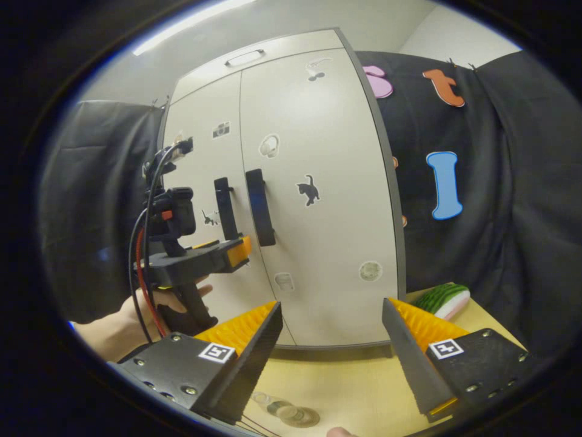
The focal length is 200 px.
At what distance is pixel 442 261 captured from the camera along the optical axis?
62.4cm

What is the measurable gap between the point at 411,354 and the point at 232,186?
39.0 cm

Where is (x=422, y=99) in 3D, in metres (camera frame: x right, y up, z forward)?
(0.516, 0.592, 0.530)

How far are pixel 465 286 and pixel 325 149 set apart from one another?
0.965 metres

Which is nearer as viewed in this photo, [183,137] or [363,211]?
[363,211]

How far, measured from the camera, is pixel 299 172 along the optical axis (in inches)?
13.14

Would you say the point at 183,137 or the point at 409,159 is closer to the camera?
the point at 183,137

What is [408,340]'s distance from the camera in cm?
7.1

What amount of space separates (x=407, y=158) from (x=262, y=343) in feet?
2.548

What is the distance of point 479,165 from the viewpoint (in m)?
0.495

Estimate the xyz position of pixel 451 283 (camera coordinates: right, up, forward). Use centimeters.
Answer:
(72.9, -34.7, 61.9)

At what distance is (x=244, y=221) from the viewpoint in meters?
0.376

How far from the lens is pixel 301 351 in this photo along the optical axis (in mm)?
506

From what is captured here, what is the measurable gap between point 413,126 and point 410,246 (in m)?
0.563

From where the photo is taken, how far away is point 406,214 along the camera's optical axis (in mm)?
651

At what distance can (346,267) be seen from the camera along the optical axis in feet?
1.101

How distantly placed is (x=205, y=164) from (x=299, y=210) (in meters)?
0.245

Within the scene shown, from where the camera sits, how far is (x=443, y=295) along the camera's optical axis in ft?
1.371

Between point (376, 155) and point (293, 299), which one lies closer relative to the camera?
point (376, 155)

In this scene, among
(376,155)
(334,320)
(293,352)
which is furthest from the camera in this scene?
(293,352)

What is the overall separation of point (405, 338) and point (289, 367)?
591 mm

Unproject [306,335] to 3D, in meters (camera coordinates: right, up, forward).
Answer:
(0.022, -0.326, 0.395)

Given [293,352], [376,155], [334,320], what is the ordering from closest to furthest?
1. [376,155]
2. [334,320]
3. [293,352]
